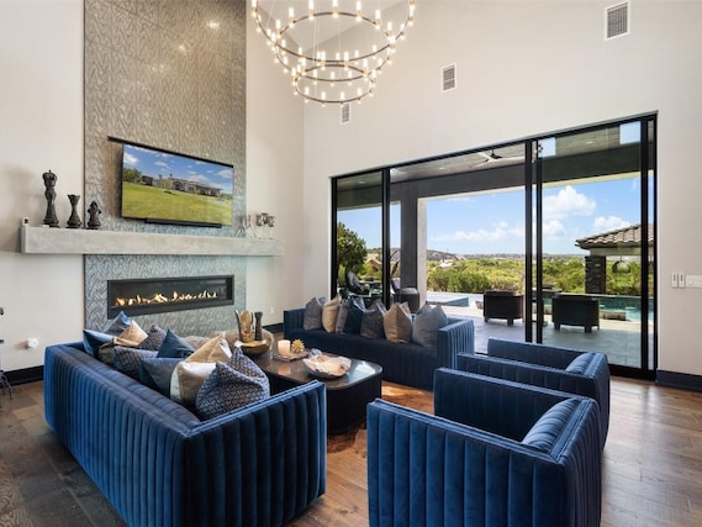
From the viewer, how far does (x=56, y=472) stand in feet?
7.78

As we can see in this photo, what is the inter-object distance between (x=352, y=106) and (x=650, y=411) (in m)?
5.95

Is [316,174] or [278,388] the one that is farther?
[316,174]

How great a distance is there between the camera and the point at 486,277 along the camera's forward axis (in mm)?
5712

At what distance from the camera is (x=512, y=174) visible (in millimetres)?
5312

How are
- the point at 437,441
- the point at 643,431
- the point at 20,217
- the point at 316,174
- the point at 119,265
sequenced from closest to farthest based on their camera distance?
the point at 437,441 → the point at 643,431 → the point at 20,217 → the point at 119,265 → the point at 316,174

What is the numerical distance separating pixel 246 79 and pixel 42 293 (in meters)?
4.59

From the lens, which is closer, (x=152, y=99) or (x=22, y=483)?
(x=22, y=483)

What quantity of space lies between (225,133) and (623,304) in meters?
6.21

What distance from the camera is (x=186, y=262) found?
574 centimetres

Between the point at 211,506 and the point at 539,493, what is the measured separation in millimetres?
1265

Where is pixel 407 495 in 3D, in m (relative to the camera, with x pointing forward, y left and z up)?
(1.57, -0.24, -0.98)

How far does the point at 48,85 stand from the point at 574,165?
647cm

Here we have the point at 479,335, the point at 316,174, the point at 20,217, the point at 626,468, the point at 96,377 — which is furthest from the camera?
the point at 316,174

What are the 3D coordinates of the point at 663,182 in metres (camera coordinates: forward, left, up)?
(4.15, -3.39, 0.89)

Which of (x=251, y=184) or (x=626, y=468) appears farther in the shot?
(x=251, y=184)

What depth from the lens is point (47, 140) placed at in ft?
14.0

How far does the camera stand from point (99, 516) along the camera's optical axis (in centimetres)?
196

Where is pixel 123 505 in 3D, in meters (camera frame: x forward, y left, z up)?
(1.82, 1.14, -1.21)

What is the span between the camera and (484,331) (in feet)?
19.7

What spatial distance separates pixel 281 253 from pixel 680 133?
5.71 m

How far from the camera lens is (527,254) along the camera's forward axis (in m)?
5.10

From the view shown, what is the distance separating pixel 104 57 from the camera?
186 inches
